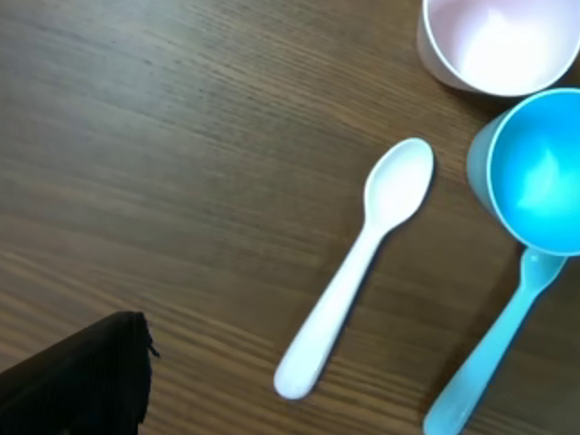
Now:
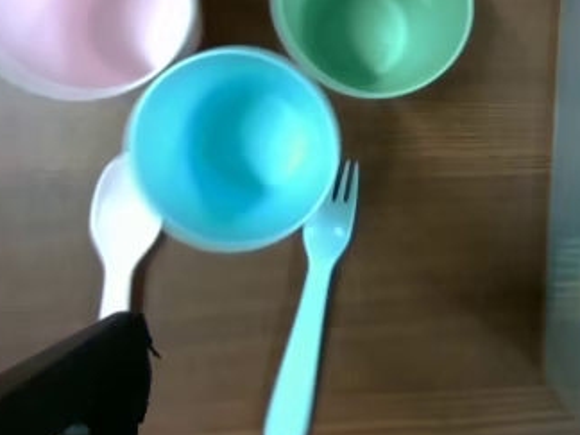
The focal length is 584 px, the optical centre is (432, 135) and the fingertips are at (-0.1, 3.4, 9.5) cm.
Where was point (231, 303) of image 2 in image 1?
[442, 294]
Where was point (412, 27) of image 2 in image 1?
out of view
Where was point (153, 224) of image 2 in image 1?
[415, 203]
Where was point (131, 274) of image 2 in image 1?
[382, 237]
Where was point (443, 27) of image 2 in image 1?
out of view
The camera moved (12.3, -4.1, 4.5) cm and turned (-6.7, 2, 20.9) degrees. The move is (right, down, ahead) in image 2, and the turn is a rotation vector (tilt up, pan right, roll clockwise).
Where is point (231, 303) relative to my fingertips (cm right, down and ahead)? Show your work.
In image 1: (442, 294)
Lens distortion: small
With the camera's turn undone = (442, 294) rotated by (6.7, -2, -20.9) degrees = (465, 214)
Parallax in x = 465 - 231 = 234 px
Pixels from centre = 465 - 432 = 33 px
Depth = (focal length · move right - pixels from centre · move ahead) / parallax = (584 · 12.3 - 33 · 4.5) / 234 = (7183.2 - 148.5) / 234 = 7034.7 / 234 = 30.1 cm
Right of the camera = (x - centre x) · depth / focal length = (231 - 432) · 30.1 / 584 = -10.4 cm
Down from the camera = (y - centre y) · depth / focal length = (303 - 135) · 30.1 / 584 = 8.7 cm
Offset = (right, down, depth) - fingertips = (-10.4, 8.7, 30.1) - (-0.1, 3.4, 9.5) = (-10.3, 5.3, 20.6) cm
Between the fingers? no
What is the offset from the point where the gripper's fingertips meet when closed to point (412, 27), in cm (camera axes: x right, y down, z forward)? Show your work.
In image 1: out of view, so can't triangulate
Depth ≈ 30.8 cm
Right of the camera = (x - centre x) · depth / focal length = (412 - 432) · 30.8 / 584 = -1.1 cm
Down from the camera = (y - centre y) · depth / focal length = (27 - 135) · 30.8 / 584 = -5.7 cm
Offset = (right, down, depth) - fingertips = (-1.1, -5.7, 30.8) - (-0.1, 3.4, 9.5) = (-1.0, -9.1, 21.3) cm
Between the fingers? no
